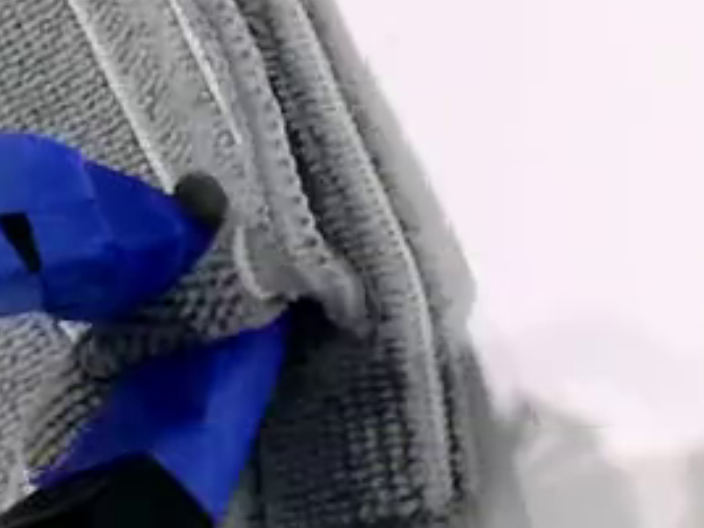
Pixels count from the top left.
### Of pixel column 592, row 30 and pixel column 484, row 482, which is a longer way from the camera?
Pixel column 484, row 482.

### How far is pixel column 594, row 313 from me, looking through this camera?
0.139 m.

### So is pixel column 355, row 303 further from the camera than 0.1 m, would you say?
Yes.

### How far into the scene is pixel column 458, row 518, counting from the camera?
0.150 m.

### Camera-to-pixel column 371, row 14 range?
0.142 m.

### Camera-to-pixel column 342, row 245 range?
0.147 m.

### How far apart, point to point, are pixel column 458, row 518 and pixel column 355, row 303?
0.030 m.

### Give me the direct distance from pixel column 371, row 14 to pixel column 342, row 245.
0.029 m.

